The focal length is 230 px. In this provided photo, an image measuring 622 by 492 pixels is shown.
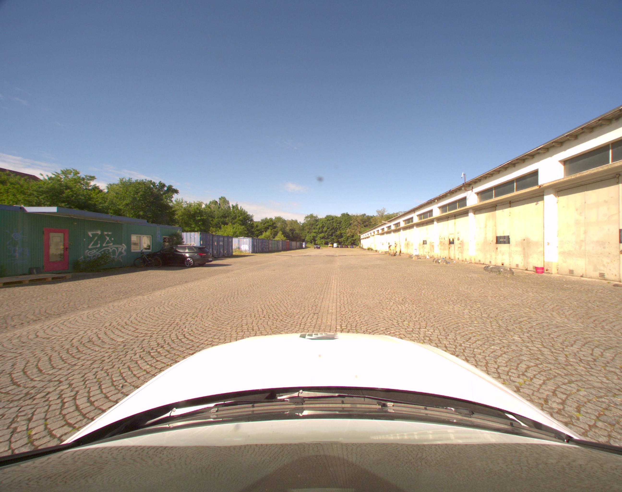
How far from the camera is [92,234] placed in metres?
13.0

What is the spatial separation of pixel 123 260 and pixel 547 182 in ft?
75.8

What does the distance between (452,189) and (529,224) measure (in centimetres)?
738

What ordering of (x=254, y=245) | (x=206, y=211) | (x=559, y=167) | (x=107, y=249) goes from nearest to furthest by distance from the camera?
1. (x=559, y=167)
2. (x=107, y=249)
3. (x=254, y=245)
4. (x=206, y=211)

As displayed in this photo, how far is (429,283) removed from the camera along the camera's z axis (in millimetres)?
8649

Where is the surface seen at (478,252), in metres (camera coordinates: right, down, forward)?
(10.99, 0.52, 15.65)

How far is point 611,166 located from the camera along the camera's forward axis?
762 cm

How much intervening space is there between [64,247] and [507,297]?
18416 millimetres

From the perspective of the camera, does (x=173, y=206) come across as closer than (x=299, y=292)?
No

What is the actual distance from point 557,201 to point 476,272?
168 inches

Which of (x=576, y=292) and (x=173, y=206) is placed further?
(x=173, y=206)

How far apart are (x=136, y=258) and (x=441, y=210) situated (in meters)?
25.0

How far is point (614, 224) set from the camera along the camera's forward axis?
7944mm

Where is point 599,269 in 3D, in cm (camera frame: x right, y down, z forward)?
(1028, 90, 843)

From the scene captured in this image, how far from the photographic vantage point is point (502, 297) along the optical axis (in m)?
6.19

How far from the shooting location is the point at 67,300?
6.24 m

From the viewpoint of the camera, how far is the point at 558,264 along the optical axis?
32.7ft

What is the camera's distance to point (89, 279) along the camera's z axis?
966 cm

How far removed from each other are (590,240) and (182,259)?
795 inches

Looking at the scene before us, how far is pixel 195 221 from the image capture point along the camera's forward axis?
187 feet

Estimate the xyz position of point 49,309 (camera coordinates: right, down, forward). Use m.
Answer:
(-6.37, 1.53, 5.57)

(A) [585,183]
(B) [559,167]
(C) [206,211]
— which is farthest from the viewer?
(C) [206,211]

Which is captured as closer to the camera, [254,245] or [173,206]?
[254,245]
